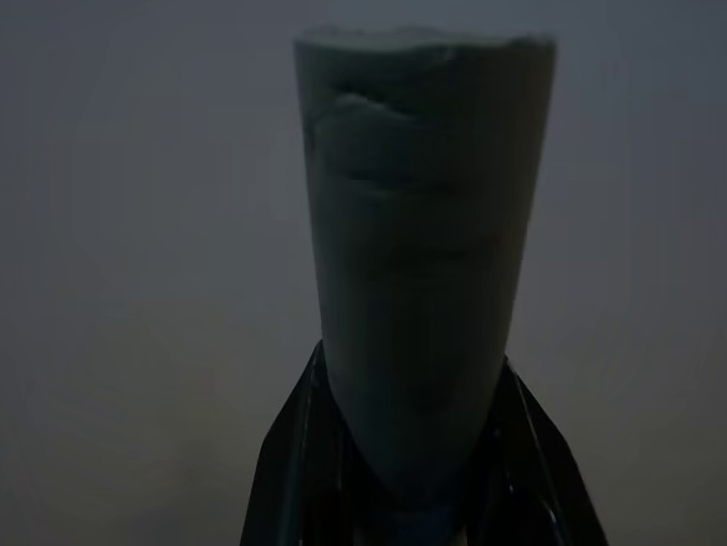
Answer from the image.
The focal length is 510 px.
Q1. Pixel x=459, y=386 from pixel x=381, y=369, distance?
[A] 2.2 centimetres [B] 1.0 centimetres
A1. B

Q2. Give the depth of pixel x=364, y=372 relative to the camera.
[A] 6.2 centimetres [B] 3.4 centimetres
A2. A

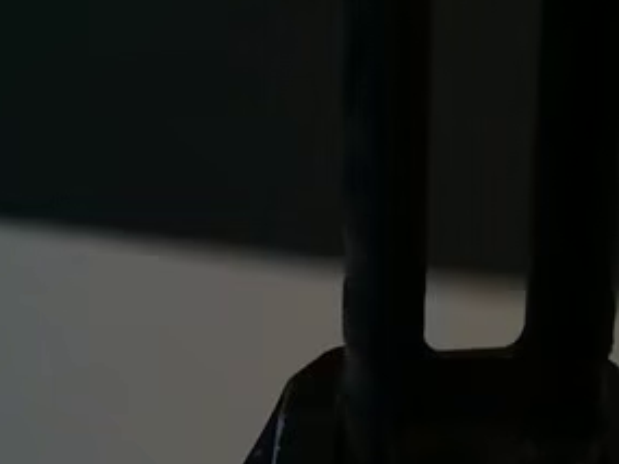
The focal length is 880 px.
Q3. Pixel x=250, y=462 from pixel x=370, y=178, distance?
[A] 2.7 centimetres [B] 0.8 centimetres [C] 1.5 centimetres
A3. A

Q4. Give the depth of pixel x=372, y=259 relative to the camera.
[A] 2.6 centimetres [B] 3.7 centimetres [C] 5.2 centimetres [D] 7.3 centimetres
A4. D

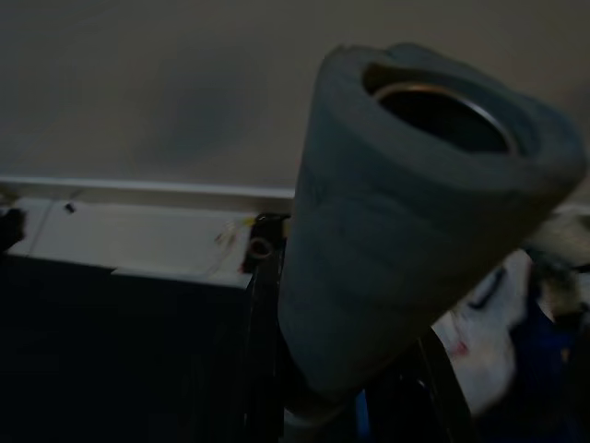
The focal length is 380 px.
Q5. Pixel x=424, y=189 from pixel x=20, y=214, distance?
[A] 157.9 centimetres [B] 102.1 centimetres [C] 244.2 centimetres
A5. B

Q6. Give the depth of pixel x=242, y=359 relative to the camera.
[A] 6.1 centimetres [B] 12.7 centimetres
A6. A

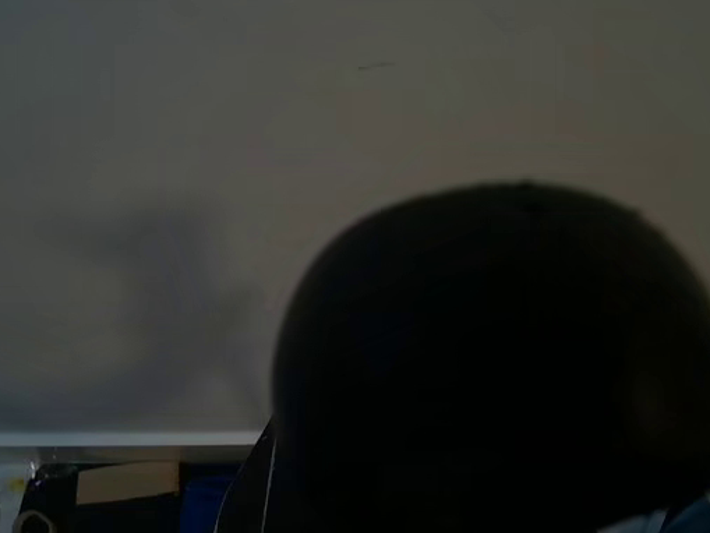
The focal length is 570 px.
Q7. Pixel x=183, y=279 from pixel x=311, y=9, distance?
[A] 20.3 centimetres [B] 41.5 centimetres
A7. A

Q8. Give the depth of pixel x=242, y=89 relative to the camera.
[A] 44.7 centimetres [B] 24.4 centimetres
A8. B

